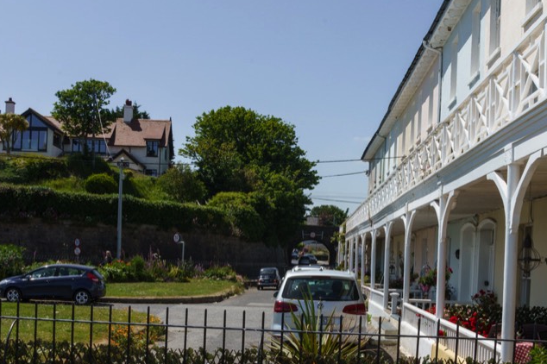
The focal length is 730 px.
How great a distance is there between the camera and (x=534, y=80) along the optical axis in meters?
7.18

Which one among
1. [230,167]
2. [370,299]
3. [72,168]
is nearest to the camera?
[370,299]

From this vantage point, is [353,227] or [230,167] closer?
[353,227]

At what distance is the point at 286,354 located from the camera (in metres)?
5.91

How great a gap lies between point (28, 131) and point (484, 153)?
218ft

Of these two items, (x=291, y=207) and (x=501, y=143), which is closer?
(x=501, y=143)

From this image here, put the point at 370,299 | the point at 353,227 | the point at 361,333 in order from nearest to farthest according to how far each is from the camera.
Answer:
the point at 361,333 → the point at 370,299 → the point at 353,227

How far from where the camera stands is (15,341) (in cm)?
598

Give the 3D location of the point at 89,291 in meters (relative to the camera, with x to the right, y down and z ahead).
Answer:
(-6.14, 3.68, 24.15)

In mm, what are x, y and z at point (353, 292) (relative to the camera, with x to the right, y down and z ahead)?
(1374, 1906, 12354)

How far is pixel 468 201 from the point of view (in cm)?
1364

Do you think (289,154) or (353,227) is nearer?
(353,227)

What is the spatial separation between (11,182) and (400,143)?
1158 inches

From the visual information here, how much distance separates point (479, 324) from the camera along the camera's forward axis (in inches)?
419

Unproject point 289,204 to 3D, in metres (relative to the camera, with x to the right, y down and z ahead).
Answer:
(1.32, 1.90, 59.33)

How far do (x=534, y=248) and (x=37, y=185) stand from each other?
120 ft

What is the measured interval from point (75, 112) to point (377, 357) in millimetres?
63127

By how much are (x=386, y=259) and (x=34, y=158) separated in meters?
39.9

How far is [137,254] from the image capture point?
43.5 metres

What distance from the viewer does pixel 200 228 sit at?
47.6 metres

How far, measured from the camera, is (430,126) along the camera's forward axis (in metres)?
20.3

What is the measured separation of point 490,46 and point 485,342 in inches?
320

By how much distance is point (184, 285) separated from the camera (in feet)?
107
